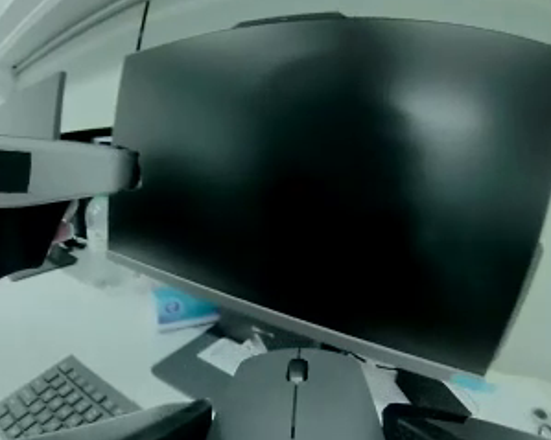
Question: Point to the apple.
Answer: I don't see the apple anywhere in the frame.

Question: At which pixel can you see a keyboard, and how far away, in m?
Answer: (65, 393), 0.236 m

